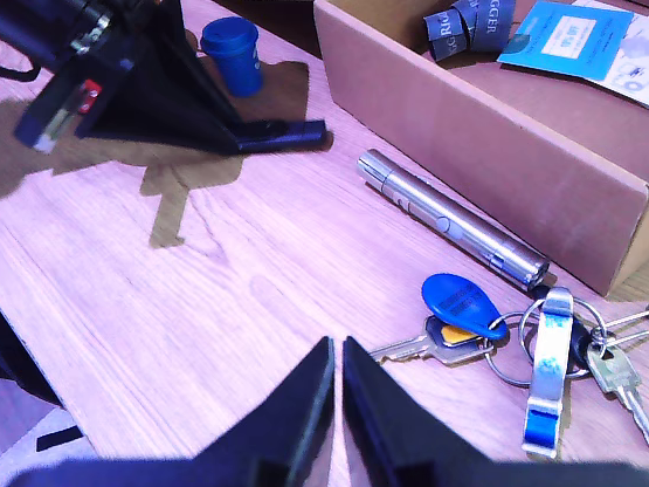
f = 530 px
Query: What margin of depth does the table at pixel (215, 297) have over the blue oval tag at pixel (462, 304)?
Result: The table at pixel (215, 297) is 3.7 cm farther back.
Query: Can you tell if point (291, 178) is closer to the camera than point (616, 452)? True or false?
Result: False.
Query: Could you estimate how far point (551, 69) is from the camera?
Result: Somewhere near 31.9 cm.
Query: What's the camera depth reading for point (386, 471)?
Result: I'd estimate 7.8 cm.
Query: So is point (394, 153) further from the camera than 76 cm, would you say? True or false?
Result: False.
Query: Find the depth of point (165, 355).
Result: The camera is 25.3 cm from point (165, 355).
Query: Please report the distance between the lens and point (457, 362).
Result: 22.5 cm from the camera.
